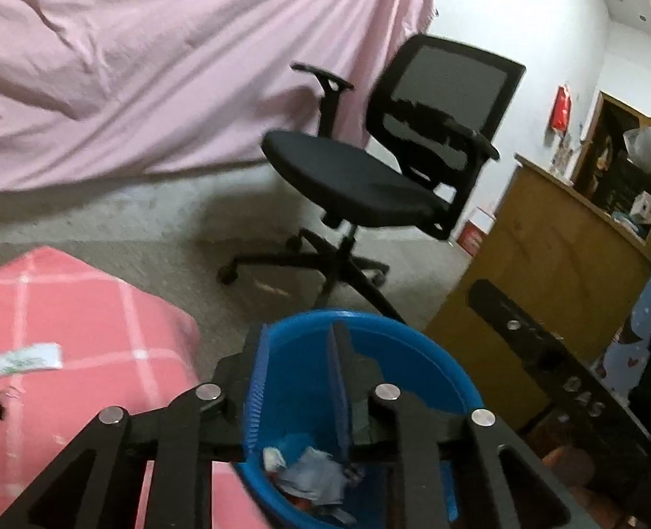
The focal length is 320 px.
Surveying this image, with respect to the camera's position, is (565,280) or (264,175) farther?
(264,175)

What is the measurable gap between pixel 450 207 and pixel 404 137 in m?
0.392

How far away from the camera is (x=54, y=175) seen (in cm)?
65.6

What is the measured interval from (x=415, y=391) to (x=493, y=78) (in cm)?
86.6

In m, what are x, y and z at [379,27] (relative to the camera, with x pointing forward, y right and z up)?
(0.881, 0.210, 0.809)

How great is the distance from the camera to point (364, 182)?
2.319 ft

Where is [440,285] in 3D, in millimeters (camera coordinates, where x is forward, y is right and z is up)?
(1559, 584, -112)

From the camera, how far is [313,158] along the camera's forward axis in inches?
30.11

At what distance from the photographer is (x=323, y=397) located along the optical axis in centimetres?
43.9

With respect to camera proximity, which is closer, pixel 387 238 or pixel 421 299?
pixel 421 299

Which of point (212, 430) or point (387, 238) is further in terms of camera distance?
point (387, 238)

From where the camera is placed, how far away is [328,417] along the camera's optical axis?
469 mm

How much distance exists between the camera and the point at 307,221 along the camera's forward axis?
137.5cm

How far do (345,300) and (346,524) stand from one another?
82.8 centimetres

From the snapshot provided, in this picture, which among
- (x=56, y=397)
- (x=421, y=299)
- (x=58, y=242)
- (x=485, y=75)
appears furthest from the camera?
(x=421, y=299)

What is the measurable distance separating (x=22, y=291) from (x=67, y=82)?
74.2 centimetres

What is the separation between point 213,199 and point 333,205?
1.998ft

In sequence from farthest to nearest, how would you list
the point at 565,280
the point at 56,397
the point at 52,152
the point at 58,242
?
the point at 58,242
the point at 52,152
the point at 565,280
the point at 56,397

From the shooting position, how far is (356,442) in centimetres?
6.8

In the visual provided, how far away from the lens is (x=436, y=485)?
0.050 metres

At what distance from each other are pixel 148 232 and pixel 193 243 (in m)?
0.183

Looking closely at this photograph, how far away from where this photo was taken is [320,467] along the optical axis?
411 mm

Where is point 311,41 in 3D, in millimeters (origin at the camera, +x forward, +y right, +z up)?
(863, -28, 725)
